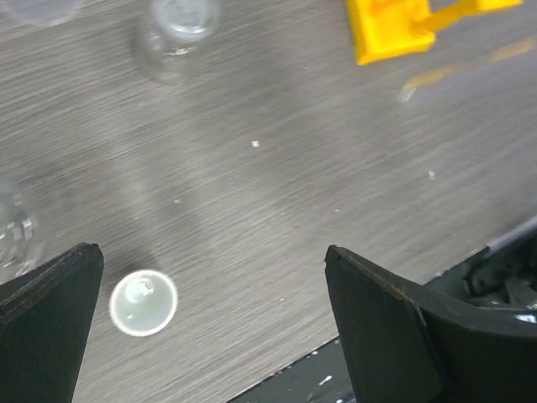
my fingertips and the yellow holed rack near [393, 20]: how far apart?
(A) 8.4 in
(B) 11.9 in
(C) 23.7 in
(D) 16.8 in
(B)
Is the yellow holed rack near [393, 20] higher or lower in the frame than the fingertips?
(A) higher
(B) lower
(A)
